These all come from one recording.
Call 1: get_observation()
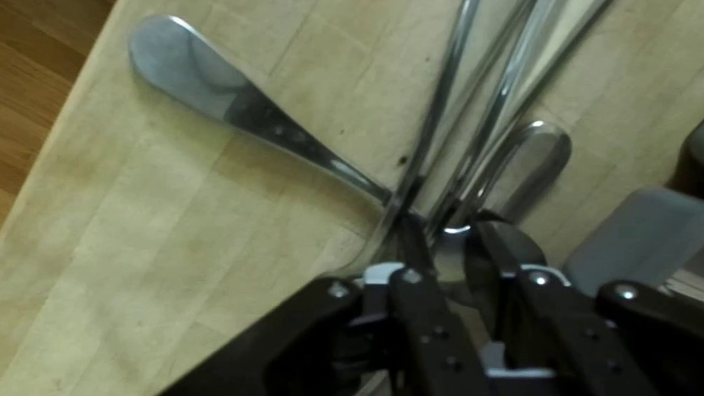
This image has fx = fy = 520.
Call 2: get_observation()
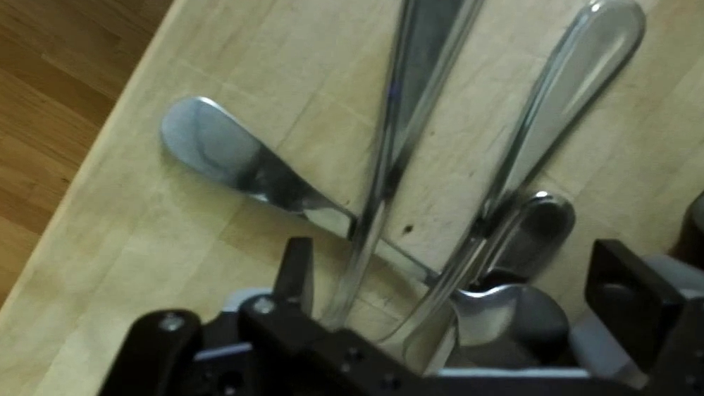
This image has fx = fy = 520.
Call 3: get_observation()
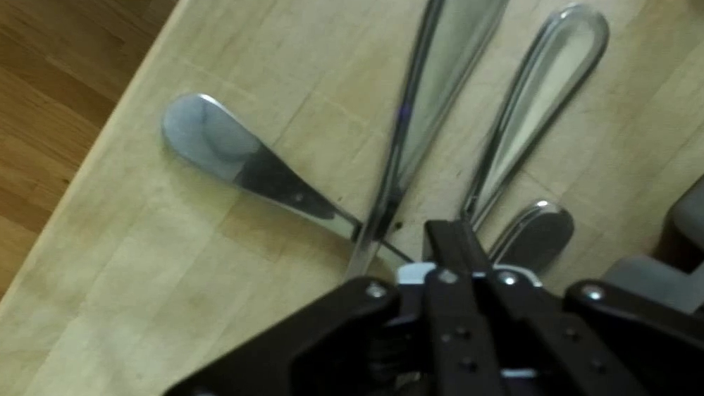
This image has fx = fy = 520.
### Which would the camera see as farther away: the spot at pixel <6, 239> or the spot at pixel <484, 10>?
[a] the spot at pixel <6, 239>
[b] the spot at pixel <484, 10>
[a] the spot at pixel <6, 239>

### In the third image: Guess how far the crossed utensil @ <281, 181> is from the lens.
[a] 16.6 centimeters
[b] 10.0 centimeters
[a] 16.6 centimeters

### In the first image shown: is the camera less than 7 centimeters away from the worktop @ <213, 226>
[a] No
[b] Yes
[a] No

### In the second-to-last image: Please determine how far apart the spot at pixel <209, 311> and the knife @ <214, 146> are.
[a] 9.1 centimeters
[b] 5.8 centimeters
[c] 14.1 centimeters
[b] 5.8 centimeters

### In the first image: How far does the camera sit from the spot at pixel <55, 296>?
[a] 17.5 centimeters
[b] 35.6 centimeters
[a] 17.5 centimeters

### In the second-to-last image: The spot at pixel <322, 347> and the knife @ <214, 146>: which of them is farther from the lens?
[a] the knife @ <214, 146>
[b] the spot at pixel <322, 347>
[a] the knife @ <214, 146>

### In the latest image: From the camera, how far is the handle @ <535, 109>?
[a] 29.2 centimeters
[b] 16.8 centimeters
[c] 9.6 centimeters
[b] 16.8 centimeters

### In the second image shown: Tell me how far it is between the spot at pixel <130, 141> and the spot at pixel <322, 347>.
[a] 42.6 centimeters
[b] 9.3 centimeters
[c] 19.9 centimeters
[b] 9.3 centimeters

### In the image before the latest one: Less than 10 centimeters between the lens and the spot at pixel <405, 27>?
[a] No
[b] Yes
[a] No

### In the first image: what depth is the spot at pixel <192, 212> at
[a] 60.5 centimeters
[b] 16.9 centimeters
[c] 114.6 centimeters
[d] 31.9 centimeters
[b] 16.9 centimeters

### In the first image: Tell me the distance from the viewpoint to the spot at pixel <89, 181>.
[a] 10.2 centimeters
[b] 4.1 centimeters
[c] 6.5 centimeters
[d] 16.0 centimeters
[d] 16.0 centimeters

